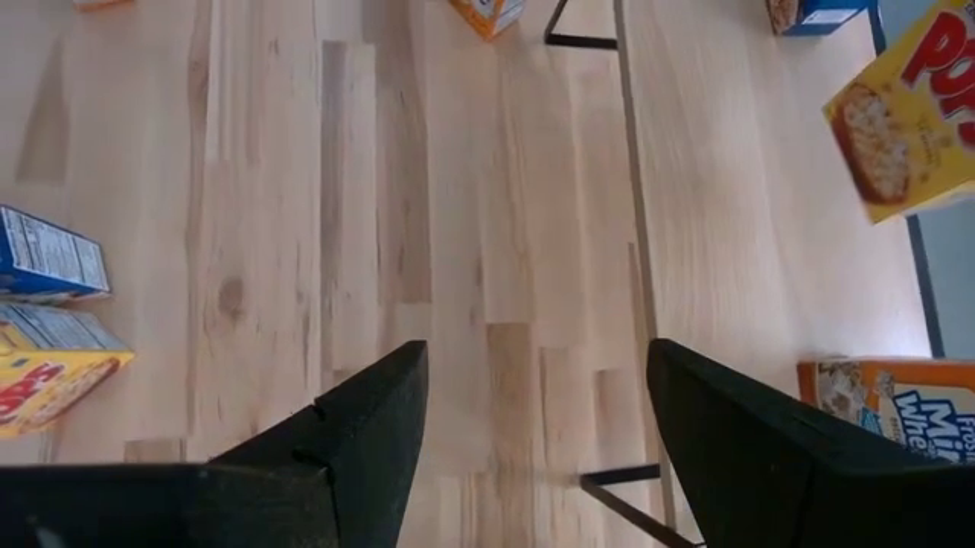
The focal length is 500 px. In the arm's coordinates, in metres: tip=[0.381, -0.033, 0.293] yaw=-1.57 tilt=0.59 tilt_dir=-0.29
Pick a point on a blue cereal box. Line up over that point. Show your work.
Blue cereal box: pixel (52, 265)
Spot straight below the gripper: (440, 372)
Offset right in the picture ≈ -0.243 m
Offset up in the picture ≈ 0.062 m
Picture right, in the arm's axes = (cos(yaw), sin(yaw)) = (cos(-1.57), sin(-1.57)) = (0.001, -1.000)
Picture up, in the arm's axes = (-sin(yaw), cos(yaw)) = (1.000, 0.001)
Move = offset right × picture right + offset up × picture up = -0.243 × (0.001, -1.000) + 0.062 × (1.000, 0.001) = (0.062, 0.243) m
Target = tip + move = (0.381, -0.033) + (0.062, 0.243) = (0.443, 0.210) m
Length of the move = √(0.062² + 0.243²) = 0.251 m
Already lined up (within 0.02 m)? 0.251 ≥ 0.02, so no
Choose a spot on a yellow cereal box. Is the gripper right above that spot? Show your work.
Yellow cereal box: pixel (902, 111)
Spot straight below the gripper: (440, 372)
Offset right in the picture ≈ 0.194 m
Offset up in the picture ≈ 0.117 m
Picture right, in the arm's axes = (cos(yaw), sin(yaw)) = (cos(-1.57), sin(-1.57)) = (0.001, -1.000)
Picture up, in the arm's axes = (-sin(yaw), cos(yaw)) = (1.000, 0.001)
Move = offset right × picture right + offset up × picture up = 0.194 × (0.001, -1.000) + 0.117 × (1.000, 0.001) = (0.117, -0.194) m
Target = tip + move = (0.381, -0.033) + (0.117, -0.194) = (0.498, -0.227) m
Length of the move = √(0.117² + (-0.194)²) = 0.227 m
Lined up (within 0.02 m)? 0.227 ≥ 0.02, so no
